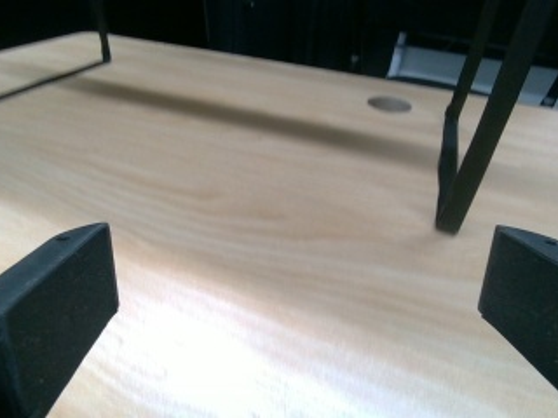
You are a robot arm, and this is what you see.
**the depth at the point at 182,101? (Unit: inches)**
13.0 inches

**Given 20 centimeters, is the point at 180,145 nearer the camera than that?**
no

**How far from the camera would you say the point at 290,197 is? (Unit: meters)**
0.210 meters

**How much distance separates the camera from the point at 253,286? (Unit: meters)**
0.154 meters

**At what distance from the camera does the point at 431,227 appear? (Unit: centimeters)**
19.8 centimeters

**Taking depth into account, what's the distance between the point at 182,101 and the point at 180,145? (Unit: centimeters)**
9.1 centimeters

